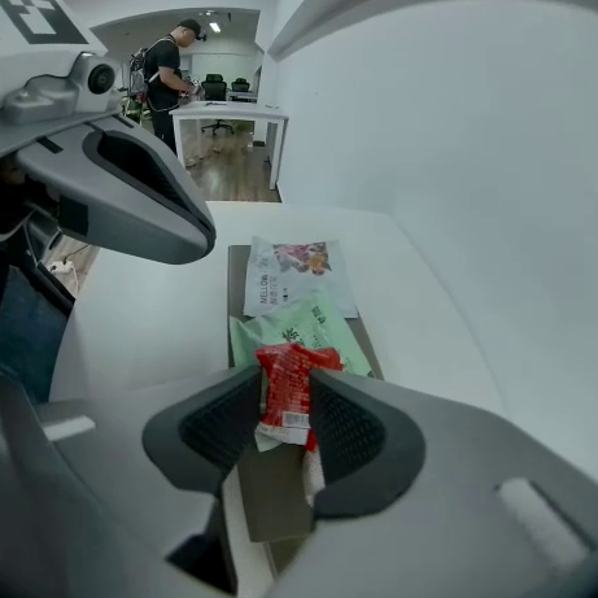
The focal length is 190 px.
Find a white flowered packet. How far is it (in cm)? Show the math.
Pixel: (297, 274)
Endpoints: (247, 276), (348, 276)
Size in the image = 348 - 247 = 101 px
Physical size ≈ 9.6 cm
Distance = focal length × physical size / size in the image = 190 × 9.6 / 101 = 18.1 cm
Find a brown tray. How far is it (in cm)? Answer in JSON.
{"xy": [236, 286], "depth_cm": 16.7}
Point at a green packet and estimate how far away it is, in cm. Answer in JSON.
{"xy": [300, 330], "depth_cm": 14.3}
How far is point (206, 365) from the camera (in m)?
0.183
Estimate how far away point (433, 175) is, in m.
0.327
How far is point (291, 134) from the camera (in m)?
1.345
